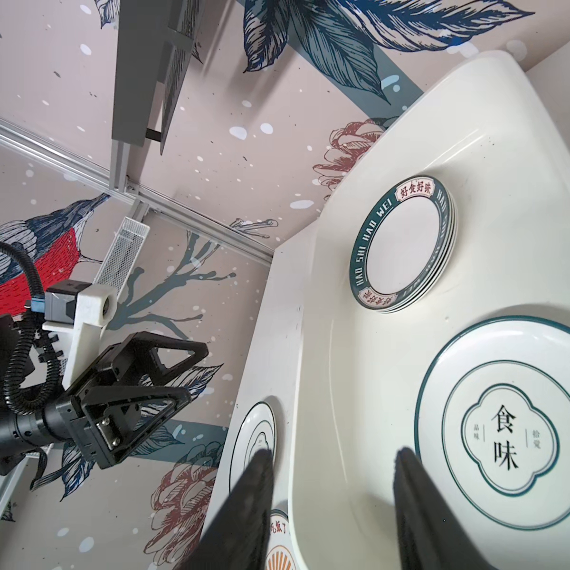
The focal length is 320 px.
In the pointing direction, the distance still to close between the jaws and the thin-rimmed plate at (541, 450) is 9.7 centimetres.
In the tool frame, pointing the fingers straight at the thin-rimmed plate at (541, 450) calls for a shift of 15.8 centimetres to the right and 12.6 centimetres down.
